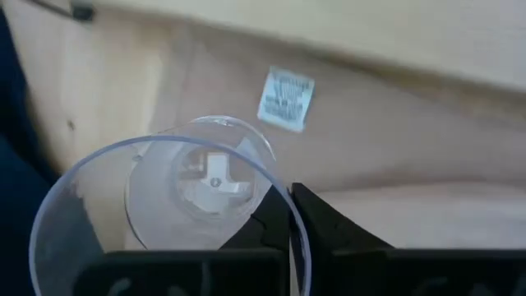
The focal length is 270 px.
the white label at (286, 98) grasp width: 1 inch.
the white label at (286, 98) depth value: 6 inches.
